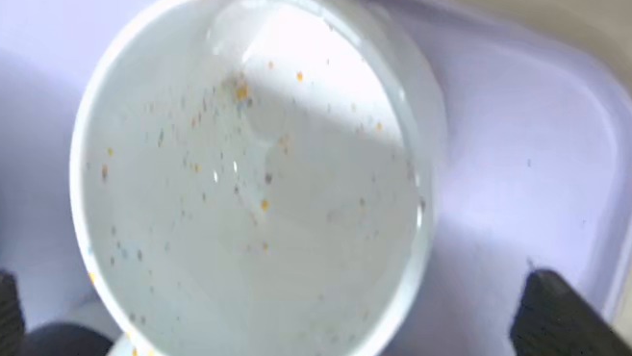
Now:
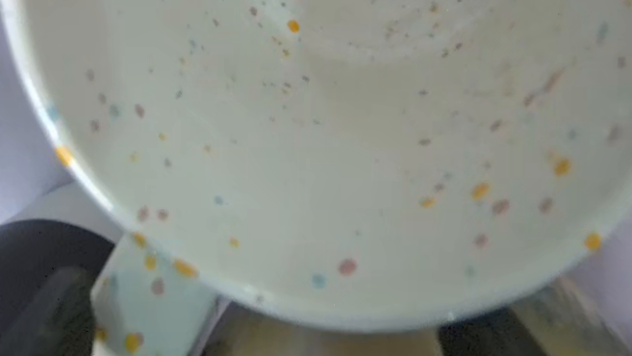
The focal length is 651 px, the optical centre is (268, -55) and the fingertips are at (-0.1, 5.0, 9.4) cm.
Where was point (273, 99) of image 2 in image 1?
[234, 255]
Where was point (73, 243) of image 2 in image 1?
[90, 338]
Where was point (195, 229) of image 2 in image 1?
[162, 332]
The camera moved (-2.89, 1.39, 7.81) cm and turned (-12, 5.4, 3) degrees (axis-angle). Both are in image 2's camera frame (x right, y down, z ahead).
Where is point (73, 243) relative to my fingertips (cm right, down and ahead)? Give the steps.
Same point in image 1: (90, 338)
Lens distortion: small, but non-square pixels can throw off triangulation
Depth: about 15.5 cm
Right of the camera: about -4.6 cm
Down from the camera: about 6.7 cm
From the fingertips = (right, down, depth) - fingertips = (-4.6, 6.7, 15.5) - (-0.1, 5.0, 9.4) = (-4.5, 1.7, 6.1) cm
Between the fingers? no
